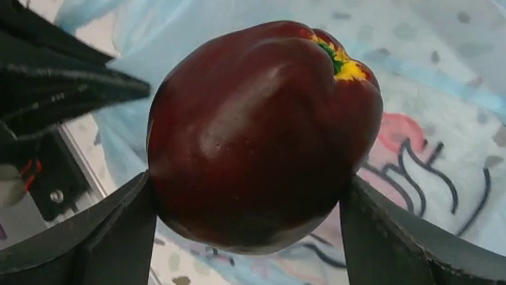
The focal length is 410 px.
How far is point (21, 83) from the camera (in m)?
0.20
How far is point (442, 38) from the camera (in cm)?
31.0
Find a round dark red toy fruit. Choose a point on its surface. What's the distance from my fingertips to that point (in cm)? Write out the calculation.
Where the fingertips would meet: pixel (249, 182), depth: about 14.9 cm
Round dark red toy fruit: pixel (262, 132), depth: about 11.4 cm
Forward = object depth - fingertip depth = 11.4 - 14.9 = -3.5 cm
Right of the fingertips: about 0.4 cm
Down from the fingertips: about -1.8 cm
Straight-line distance = sqrt(forward^2 + right^2 + down^2) = sqrt((-3.5)^2 + 0.4^2 + (-1.8)^2) = 4.0 cm
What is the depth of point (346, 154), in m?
0.12
